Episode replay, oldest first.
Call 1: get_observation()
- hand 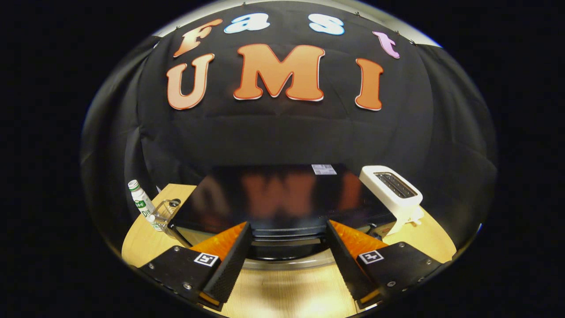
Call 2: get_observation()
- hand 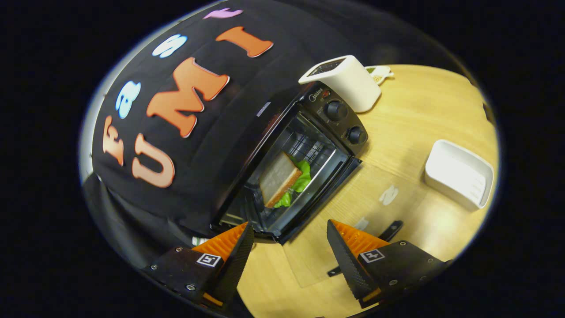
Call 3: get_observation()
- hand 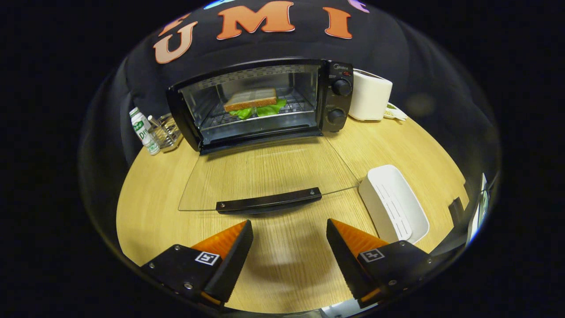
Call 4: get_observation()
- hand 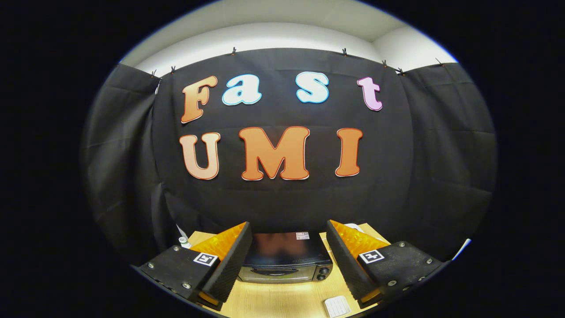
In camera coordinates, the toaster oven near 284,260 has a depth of 35.2 cm.
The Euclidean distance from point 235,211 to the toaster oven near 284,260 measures 50.6 cm.
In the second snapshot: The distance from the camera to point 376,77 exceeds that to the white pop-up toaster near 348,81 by 8.1 cm.
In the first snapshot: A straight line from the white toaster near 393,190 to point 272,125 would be 47.8 cm long.
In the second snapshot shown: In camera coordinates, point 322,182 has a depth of 26.9 cm.
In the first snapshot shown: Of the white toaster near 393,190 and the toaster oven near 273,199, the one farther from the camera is the white toaster.
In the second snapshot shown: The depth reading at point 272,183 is 28.4 cm.
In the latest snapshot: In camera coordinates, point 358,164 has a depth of 77.5 cm.
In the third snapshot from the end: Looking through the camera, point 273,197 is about 25.6 cm away.
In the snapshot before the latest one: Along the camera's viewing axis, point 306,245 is 16.1 cm out.
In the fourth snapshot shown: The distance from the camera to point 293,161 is 74.2 cm.
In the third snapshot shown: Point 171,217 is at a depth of 18.4 cm.
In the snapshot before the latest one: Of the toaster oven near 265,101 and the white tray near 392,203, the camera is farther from the toaster oven.
